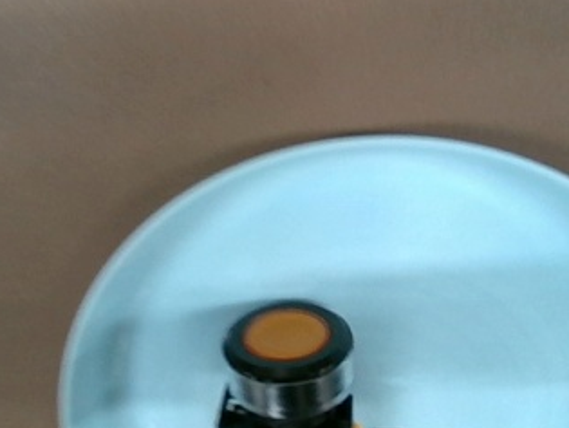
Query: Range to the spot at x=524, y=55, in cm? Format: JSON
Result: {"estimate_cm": 17.8}
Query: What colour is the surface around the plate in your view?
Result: Brown.
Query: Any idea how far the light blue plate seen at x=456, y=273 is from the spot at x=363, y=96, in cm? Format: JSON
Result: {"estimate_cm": 5.5}
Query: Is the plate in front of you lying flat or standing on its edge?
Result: The plate is lying flat.
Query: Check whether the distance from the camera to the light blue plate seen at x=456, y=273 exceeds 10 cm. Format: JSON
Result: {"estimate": true}
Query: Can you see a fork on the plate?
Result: No, no fork visible.
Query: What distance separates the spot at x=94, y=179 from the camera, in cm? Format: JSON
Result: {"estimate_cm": 19.6}
